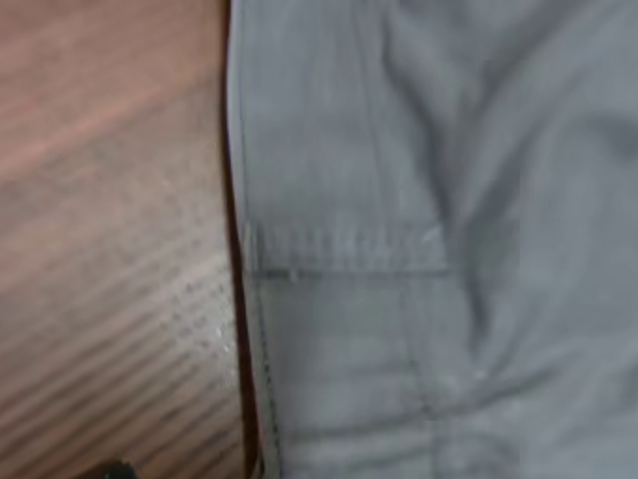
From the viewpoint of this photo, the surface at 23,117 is 14.3 cm away.
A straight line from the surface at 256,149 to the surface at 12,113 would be 5.2 cm long.
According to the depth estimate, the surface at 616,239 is 16.5 cm from the camera.
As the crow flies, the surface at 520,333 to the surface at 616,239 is 4.3 cm.
